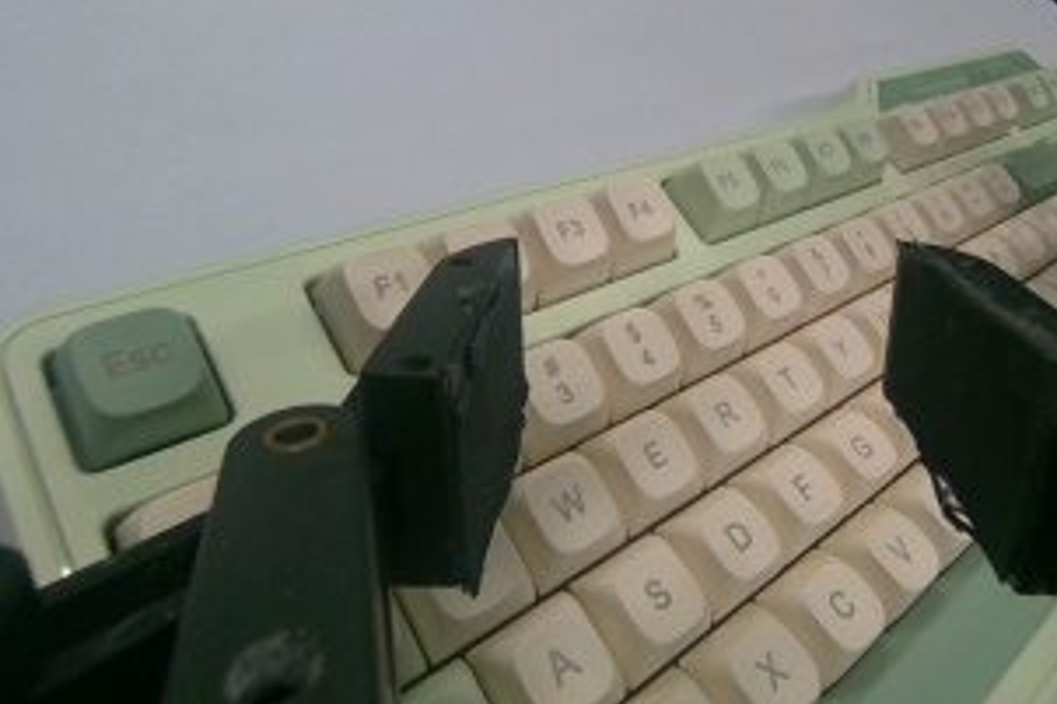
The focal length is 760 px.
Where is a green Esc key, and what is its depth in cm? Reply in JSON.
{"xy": [131, 376], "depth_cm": 10.2}
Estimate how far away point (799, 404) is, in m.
0.152
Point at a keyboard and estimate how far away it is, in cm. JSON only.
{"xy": [729, 562], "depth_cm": 12.5}
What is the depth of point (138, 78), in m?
0.184
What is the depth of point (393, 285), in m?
0.126
